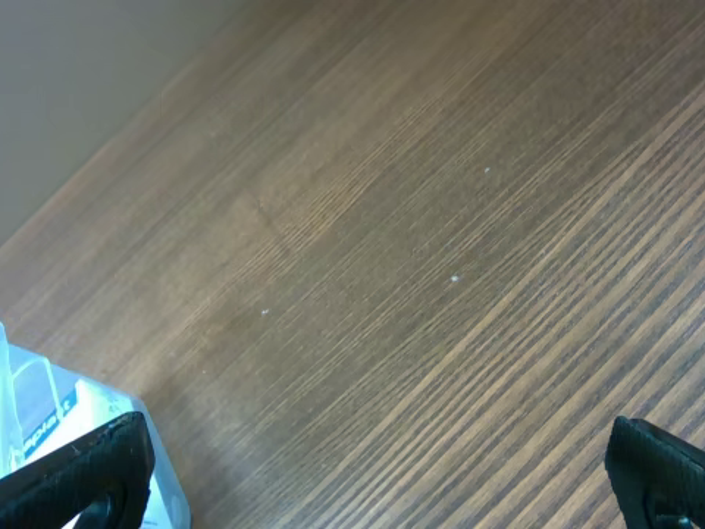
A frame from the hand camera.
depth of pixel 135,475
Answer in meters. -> About 0.091 meters.
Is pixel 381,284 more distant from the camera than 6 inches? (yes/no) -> yes
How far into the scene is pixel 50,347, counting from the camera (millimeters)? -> Depth: 403 millimeters.
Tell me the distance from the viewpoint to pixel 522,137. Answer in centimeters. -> The depth is 25.3 centimeters.
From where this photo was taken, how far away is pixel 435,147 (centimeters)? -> The depth is 28.4 centimeters.
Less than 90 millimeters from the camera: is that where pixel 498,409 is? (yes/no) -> no
